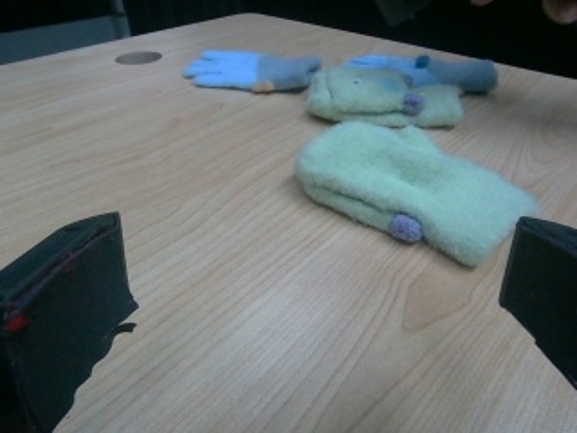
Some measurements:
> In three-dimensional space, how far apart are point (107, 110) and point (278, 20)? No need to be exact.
35 cm.
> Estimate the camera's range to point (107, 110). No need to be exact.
31 cm.
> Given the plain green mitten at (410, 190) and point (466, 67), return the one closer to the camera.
The plain green mitten at (410, 190).
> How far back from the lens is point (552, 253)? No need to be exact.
8 cm.
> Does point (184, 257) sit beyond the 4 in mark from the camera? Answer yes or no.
Yes.
